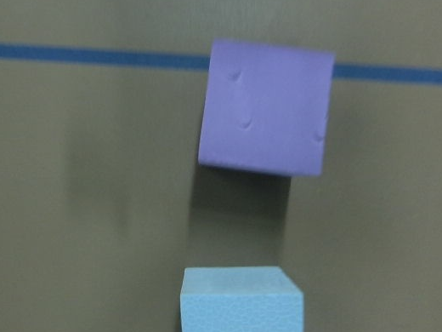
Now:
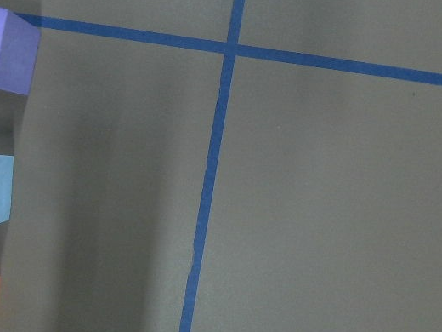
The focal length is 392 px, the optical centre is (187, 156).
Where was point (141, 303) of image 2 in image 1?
out of view
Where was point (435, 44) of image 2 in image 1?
out of view
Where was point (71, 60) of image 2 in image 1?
[350, 119]
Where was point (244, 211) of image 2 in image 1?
out of view
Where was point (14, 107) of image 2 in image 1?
[273, 194]
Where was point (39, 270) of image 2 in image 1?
out of view
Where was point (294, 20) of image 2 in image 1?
out of view
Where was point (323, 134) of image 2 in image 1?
out of view
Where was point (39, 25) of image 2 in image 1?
hidden
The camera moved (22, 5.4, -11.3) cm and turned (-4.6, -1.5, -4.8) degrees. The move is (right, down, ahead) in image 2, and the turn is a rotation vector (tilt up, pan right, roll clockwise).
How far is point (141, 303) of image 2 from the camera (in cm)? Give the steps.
Same point in image 1: out of view, so can't triangulate
Estimated depth ≈ 36.2 cm
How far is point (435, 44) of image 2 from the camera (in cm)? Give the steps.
Same point in image 1: out of view, so can't triangulate
Estimated depth ≈ 34.4 cm
